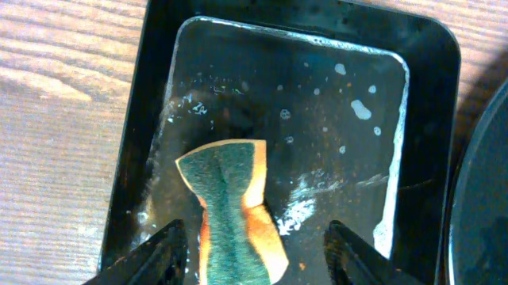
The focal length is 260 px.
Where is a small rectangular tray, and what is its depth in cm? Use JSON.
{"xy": [302, 115], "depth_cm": 18.4}
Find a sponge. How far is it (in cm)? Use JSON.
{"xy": [223, 167], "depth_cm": 14.6}
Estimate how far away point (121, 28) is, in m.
0.180
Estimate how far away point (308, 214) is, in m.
0.180
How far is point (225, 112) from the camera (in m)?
0.179
